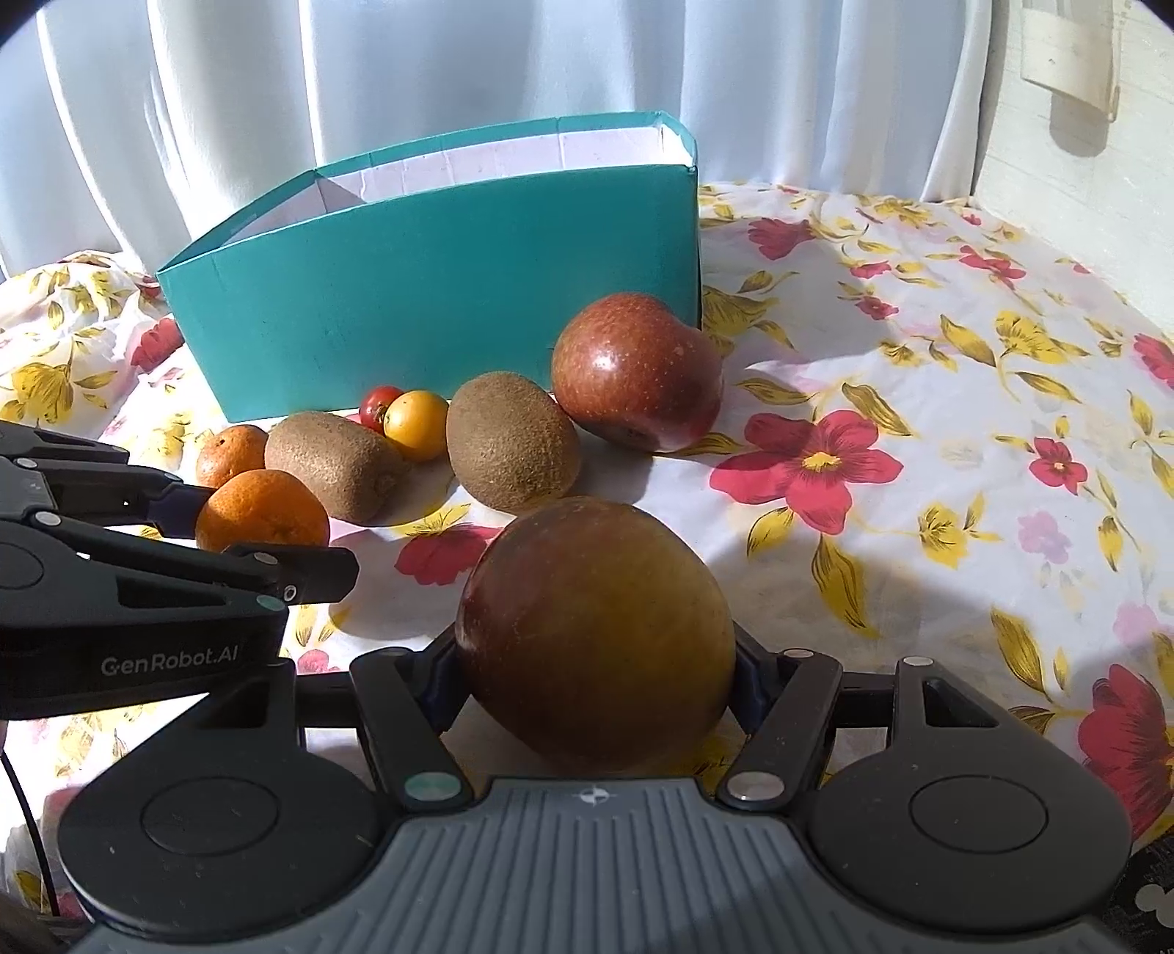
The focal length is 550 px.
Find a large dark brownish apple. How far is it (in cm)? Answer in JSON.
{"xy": [633, 376], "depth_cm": 18.5}
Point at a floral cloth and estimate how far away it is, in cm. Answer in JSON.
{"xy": [935, 461], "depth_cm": 21.0}
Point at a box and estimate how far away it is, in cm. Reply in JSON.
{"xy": [434, 263], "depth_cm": 21.2}
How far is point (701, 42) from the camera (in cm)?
37.2
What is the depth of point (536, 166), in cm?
35.5
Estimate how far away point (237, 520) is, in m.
0.142
